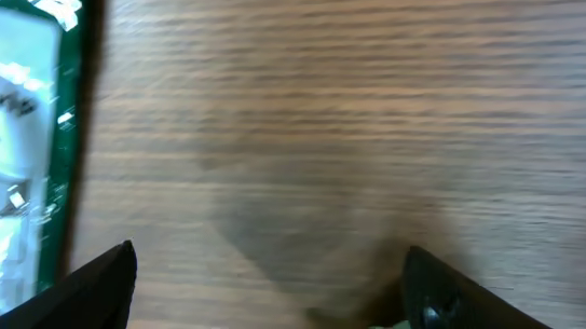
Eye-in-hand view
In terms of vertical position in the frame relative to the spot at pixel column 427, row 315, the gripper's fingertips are further up.
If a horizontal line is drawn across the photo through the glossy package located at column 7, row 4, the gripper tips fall below it.
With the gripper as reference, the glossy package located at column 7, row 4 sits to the left.
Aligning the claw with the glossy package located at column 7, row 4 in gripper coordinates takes 8 cm to the left and 6 cm up.
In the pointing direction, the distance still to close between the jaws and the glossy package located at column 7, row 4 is 4 cm.
